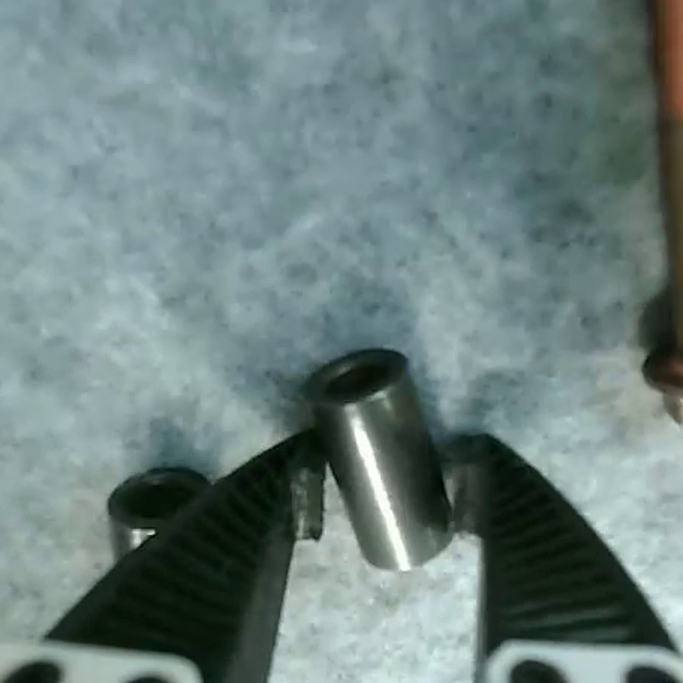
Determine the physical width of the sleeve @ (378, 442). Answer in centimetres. 1.7 centimetres
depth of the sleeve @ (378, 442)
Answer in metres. 0.102 metres
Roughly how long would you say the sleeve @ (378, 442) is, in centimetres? 3.7 centimetres
